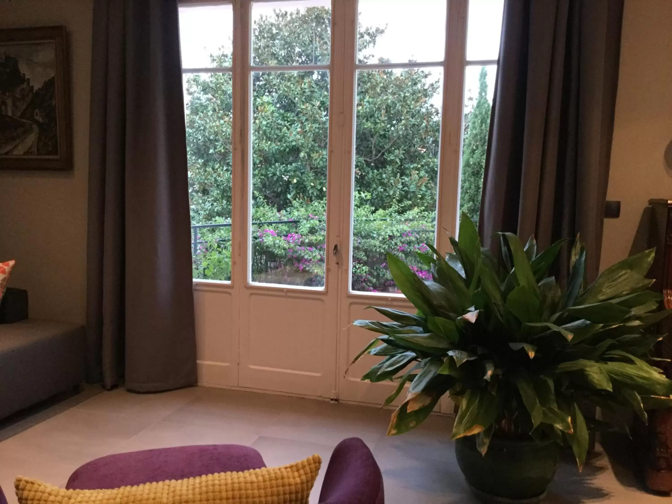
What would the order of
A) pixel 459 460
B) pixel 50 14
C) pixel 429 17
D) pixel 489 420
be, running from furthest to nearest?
pixel 50 14 > pixel 429 17 > pixel 459 460 > pixel 489 420

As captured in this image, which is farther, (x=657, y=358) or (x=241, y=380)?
(x=241, y=380)

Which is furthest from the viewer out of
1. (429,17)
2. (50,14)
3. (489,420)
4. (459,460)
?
(50,14)

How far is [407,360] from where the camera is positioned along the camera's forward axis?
2.18 meters

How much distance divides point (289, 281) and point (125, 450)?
1.32 m

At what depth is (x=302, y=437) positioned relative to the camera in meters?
2.86

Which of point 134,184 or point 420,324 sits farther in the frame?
point 134,184

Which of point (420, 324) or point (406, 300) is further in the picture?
point (406, 300)

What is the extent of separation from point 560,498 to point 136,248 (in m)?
2.63

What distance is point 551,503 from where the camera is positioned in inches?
90.1

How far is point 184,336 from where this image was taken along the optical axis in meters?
3.47

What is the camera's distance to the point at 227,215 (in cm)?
348

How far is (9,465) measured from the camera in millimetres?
2531

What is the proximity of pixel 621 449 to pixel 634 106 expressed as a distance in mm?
1754

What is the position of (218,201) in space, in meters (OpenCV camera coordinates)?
(-0.75, -0.32, 3.48)

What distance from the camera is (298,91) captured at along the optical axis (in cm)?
328

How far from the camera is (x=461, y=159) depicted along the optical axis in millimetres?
3061

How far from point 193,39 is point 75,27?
2.67 feet

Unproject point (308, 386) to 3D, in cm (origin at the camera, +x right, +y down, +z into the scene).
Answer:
(-17, 84, 341)

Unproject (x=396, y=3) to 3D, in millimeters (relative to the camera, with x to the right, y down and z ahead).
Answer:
(342, -1408, 3096)

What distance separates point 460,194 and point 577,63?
864 mm

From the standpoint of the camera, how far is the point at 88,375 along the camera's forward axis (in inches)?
141

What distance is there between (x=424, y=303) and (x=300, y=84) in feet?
5.65
